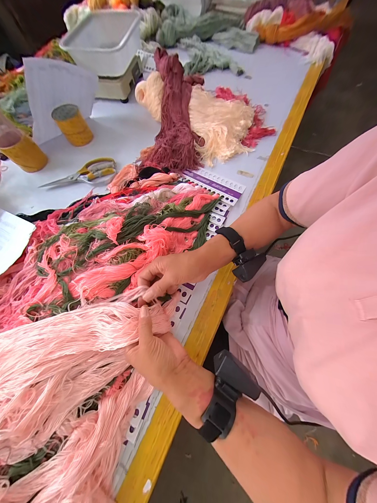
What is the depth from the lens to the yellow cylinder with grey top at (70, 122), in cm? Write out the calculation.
Edge pixels: (60, 105), (84, 146)
True span parallel to the image plane ≈ 15.3 cm
Span in pixels = √((84 - 60)² + (146 - 105)²) = 48 px
Focal length ≈ 170 px
Depth = focal length × true span / span in pixels = 170 × 15.3 / 48 = 54.2 cm
